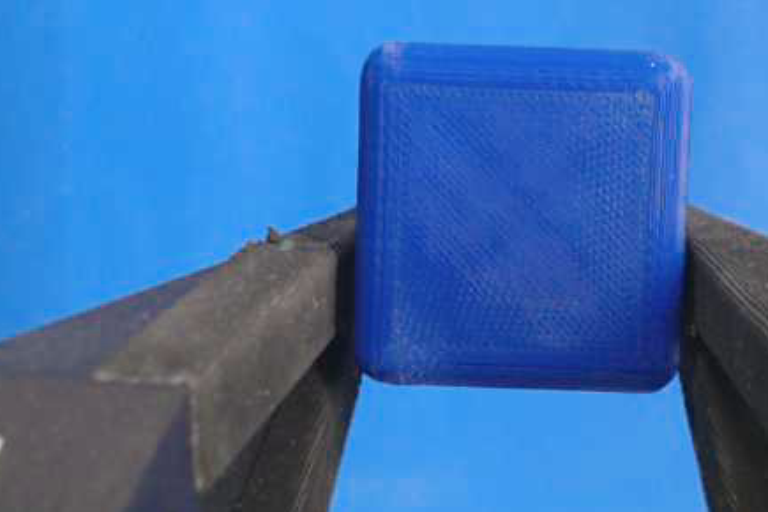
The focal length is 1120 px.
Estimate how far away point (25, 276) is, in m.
0.382
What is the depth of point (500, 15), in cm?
39.0
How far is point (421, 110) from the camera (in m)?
0.130
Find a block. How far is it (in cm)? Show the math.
Pixel: (521, 196)
Edge pixels: (515, 385), (527, 48)
Size in the image = sqrt((527 - 515)^2 + (385 - 48)^2) = 337 px
True size: about 4.0 cm
Depth = focal length * true size / size in the image = 1120 * 4.0 / 337 = 13.3 cm
